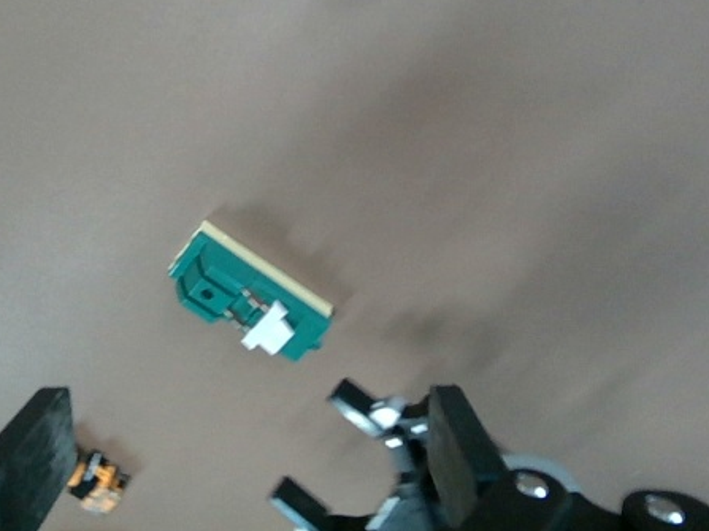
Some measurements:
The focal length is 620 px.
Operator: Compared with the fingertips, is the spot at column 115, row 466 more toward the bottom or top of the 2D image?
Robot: Bottom.
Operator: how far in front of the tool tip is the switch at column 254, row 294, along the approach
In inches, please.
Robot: 10 inches.
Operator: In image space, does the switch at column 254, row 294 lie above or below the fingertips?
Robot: Above.
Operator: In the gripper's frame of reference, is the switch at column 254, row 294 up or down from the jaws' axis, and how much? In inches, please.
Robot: Down 2 inches.
